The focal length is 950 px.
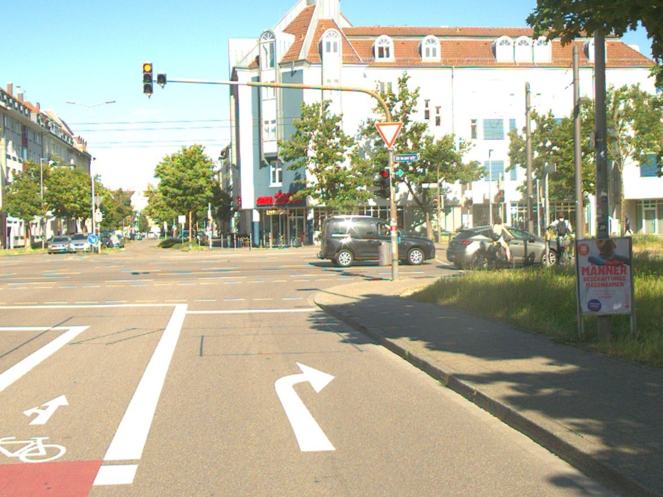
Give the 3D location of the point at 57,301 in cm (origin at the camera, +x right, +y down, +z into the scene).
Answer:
(-657, 121, 2306)

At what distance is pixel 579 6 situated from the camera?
28.3 ft

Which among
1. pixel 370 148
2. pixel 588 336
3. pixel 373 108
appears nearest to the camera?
pixel 588 336

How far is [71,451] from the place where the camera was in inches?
272

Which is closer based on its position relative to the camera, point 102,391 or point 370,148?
point 102,391

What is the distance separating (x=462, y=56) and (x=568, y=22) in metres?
72.4

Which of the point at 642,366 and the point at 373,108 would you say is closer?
the point at 642,366

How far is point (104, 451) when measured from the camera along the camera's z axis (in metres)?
6.94

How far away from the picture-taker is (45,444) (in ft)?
23.7

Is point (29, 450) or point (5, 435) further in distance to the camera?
point (5, 435)

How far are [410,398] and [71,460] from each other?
347 cm

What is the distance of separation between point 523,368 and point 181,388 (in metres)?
3.49

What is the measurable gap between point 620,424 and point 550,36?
4330 millimetres

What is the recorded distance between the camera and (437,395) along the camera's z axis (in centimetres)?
927

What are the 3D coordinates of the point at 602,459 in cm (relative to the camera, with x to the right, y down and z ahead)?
(173, 129, 606)

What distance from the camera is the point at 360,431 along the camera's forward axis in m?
7.57

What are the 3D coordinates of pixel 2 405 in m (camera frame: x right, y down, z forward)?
(-3.08, 1.39, 8.99)

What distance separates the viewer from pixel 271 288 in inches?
1027

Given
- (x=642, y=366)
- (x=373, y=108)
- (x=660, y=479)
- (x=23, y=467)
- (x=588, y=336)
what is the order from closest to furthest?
(x=660, y=479), (x=23, y=467), (x=642, y=366), (x=588, y=336), (x=373, y=108)

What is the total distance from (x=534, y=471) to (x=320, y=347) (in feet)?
23.2

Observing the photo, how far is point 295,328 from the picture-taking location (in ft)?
51.9

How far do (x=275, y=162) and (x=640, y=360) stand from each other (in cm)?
6761

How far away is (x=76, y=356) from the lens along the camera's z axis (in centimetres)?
1251
